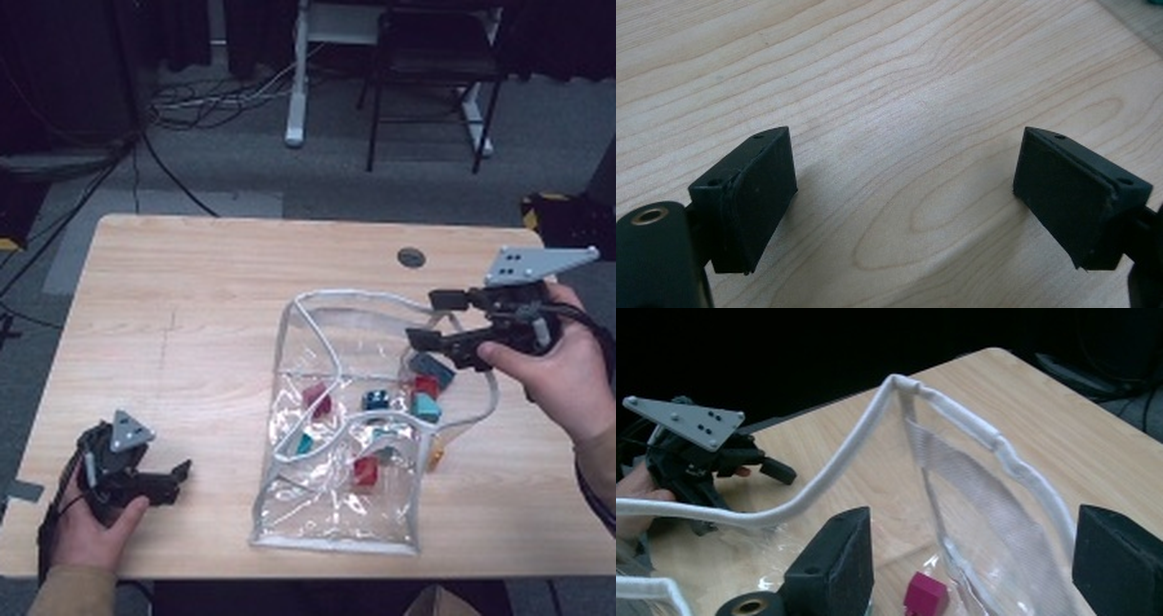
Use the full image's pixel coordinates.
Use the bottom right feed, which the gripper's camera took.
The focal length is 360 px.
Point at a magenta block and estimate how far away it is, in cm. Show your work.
Pixel: (924, 598)
Edges: (907, 591), (944, 610)
Size in the image = √((944 − 907)² + (610 − 591)²) = 42 px
Actual size ≈ 3.7 cm
Distance = focal length × actual size ÷ size in the image = 360 × 3.7 ÷ 42 = 31.7 cm
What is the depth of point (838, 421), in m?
0.530
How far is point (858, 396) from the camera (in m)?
0.572
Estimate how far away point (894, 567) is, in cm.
36.5
